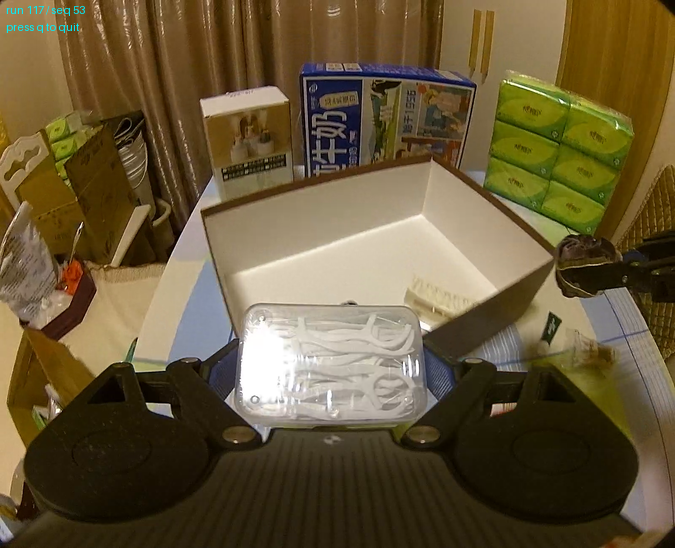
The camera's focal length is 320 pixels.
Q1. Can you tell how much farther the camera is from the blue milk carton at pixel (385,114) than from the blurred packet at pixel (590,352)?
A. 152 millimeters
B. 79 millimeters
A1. A. 152 millimeters

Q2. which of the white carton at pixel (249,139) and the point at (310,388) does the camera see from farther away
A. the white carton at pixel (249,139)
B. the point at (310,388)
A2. A. the white carton at pixel (249,139)

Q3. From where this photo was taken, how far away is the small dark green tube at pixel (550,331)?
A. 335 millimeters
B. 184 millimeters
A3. A. 335 millimeters

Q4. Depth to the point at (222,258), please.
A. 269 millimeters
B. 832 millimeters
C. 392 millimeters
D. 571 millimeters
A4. C. 392 millimeters

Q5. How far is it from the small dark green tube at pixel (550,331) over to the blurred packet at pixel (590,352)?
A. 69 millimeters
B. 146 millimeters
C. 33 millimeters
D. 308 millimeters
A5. A. 69 millimeters

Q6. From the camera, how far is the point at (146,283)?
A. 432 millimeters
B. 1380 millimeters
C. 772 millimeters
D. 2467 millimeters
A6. C. 772 millimeters

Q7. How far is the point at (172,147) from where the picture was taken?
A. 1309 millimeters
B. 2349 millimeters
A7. A. 1309 millimeters

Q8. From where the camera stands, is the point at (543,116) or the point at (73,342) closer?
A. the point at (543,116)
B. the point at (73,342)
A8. A. the point at (543,116)

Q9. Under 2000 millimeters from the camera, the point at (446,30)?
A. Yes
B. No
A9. A. Yes

